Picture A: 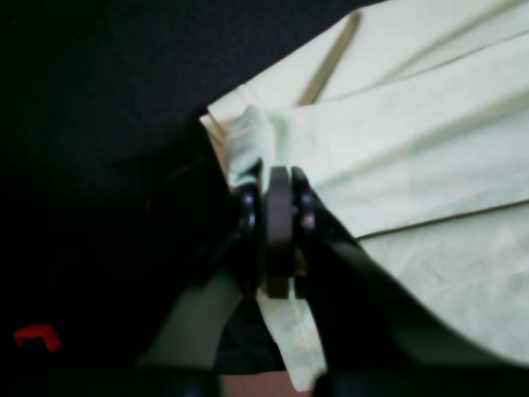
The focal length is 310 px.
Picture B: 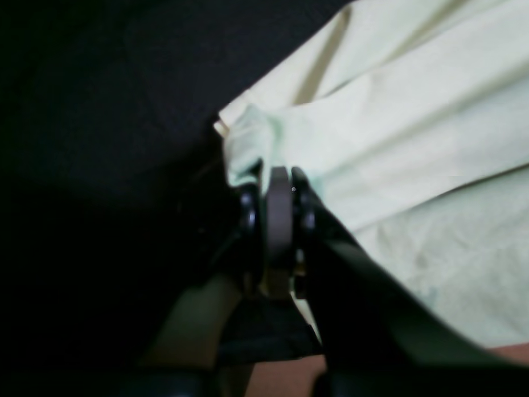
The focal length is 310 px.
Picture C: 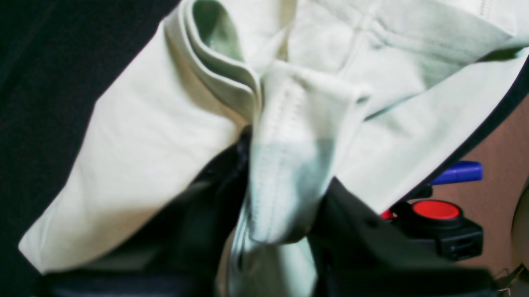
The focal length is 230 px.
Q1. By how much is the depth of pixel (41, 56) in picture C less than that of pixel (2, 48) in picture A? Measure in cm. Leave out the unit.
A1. 4.7

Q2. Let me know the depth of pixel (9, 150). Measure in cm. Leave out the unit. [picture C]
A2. 13.8

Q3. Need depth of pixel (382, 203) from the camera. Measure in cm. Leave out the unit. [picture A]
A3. 14.8

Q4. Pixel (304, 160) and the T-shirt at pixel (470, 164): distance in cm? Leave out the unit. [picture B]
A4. 7.5

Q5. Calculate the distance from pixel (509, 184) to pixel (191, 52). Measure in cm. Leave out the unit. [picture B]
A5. 16.9

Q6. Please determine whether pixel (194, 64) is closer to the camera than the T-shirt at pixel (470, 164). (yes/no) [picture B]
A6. No.

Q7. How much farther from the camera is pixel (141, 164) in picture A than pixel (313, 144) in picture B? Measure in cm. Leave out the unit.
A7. 3.9

